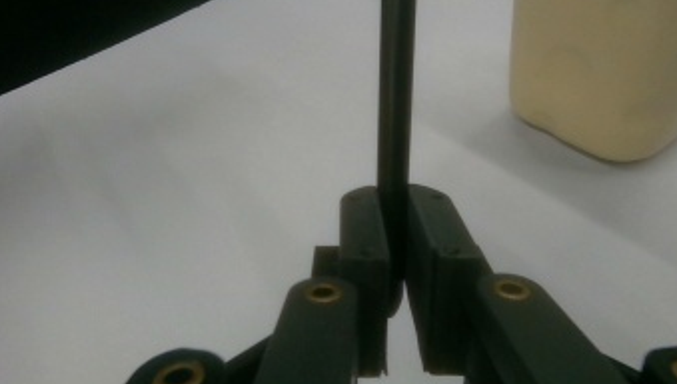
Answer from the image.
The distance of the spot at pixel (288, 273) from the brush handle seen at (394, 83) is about 5.9 in.
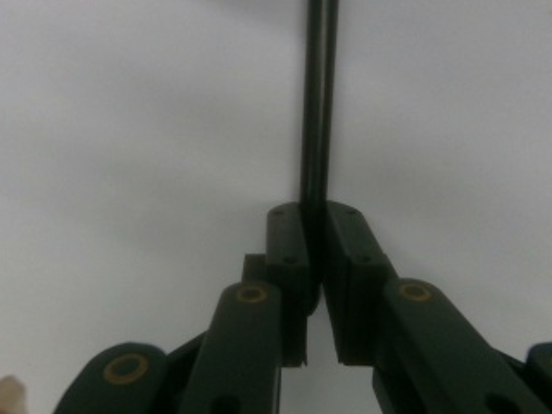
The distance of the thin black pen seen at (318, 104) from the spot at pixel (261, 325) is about 2.7 in.
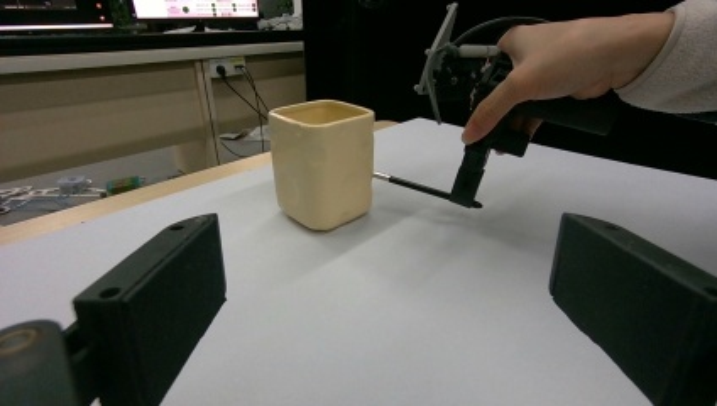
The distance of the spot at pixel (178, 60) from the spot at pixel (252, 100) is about 14.5 in.
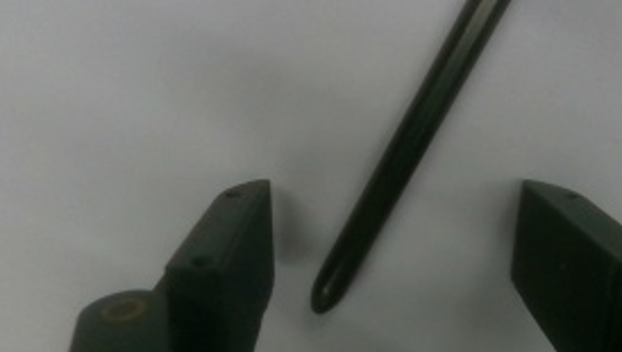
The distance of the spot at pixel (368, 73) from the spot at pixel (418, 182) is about 1.1 in.
